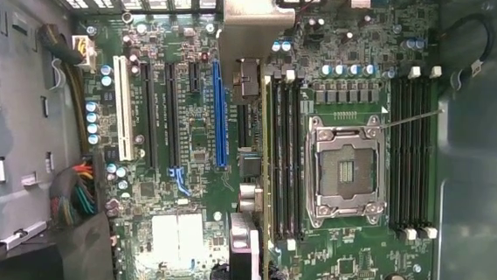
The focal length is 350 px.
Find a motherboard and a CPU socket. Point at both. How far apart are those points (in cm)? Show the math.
Motherboard: pixel (351, 71), depth ≈ 30.5 cm
CPU socket: pixel (346, 158), depth ≈ 31.7 cm
Offset across the image ≈ 7.7 cm
Depth offset = 31.7 - 30.5 = 1.2 cm
Total distance = √(offset across the image² + depth offset²) = √(7.7² + 1.2²) = 7.8 cm
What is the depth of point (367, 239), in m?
0.330
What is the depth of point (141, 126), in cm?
29.9
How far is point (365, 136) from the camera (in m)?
0.315
